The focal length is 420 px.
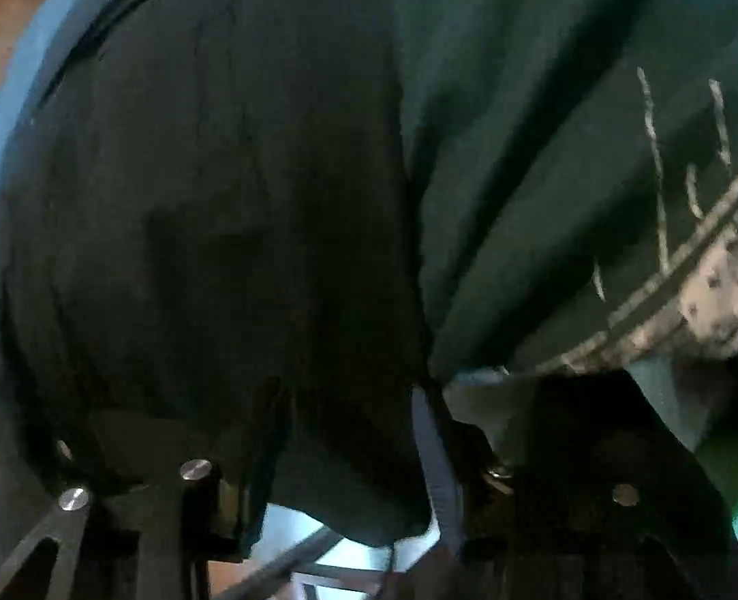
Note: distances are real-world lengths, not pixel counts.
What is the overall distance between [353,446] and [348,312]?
0.146 ft

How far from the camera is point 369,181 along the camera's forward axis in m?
0.117

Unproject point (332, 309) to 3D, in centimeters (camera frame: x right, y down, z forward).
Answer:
(-1.1, 0.3, 12.9)

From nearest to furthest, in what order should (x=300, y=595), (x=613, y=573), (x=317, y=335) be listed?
(x=613, y=573) < (x=317, y=335) < (x=300, y=595)

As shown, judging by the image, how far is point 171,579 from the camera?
0.048m

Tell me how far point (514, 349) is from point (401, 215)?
4.9cm

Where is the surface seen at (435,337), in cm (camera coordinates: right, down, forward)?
(1.9, 1.1, 11.6)

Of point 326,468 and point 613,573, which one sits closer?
point 613,573

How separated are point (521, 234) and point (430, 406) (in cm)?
4.8

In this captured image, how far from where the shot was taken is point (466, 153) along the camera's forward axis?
3.65 inches

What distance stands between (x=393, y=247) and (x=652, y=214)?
71 millimetres

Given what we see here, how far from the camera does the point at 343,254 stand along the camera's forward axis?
0.412 ft

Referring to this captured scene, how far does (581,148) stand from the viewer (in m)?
0.077

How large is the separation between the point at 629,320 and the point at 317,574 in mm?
516

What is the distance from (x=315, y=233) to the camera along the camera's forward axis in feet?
0.415

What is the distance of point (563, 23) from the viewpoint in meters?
0.068

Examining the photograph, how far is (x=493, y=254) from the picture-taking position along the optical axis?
94mm

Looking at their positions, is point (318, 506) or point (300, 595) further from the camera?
point (300, 595)

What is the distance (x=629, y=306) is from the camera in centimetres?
8.0

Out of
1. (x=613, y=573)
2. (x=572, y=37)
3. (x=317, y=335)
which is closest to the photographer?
(x=613, y=573)

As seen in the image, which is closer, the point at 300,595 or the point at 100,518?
the point at 100,518

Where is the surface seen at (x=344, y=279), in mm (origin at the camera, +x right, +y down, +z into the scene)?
(-8, -6, 127)

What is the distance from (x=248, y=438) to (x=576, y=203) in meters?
0.090
